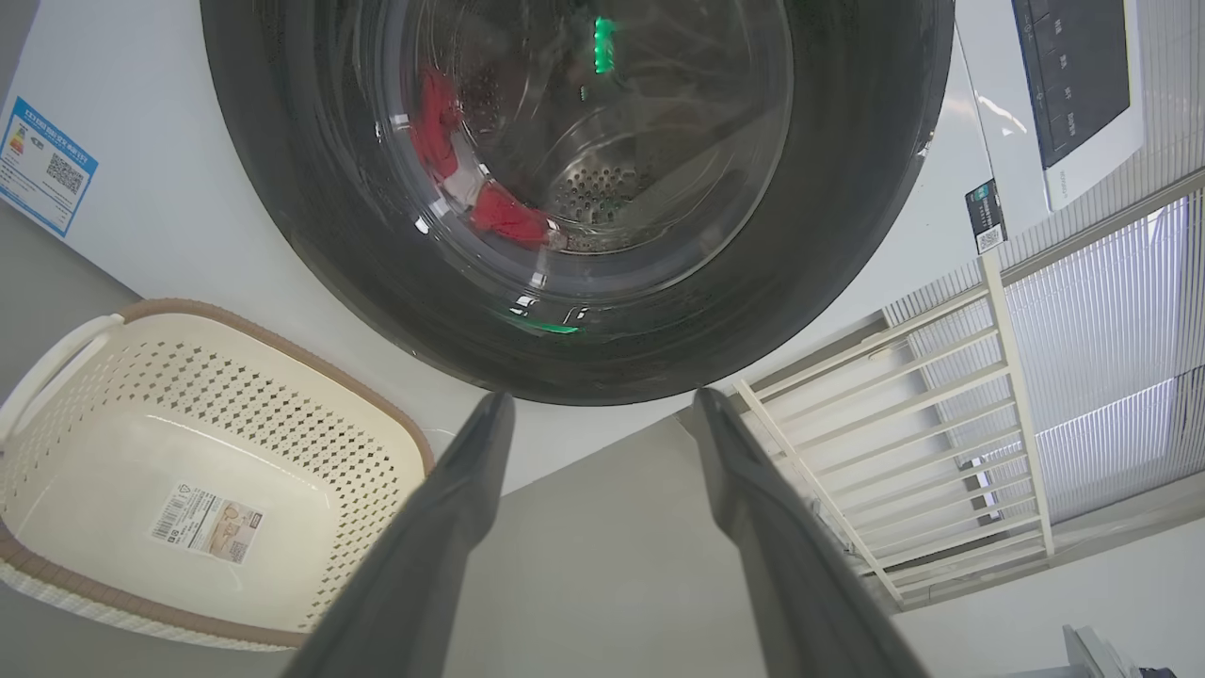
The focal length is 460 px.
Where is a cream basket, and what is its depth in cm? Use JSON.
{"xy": [173, 406], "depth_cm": 42.5}
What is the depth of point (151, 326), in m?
0.346
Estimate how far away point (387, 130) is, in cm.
35.4
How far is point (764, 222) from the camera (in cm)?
36.3
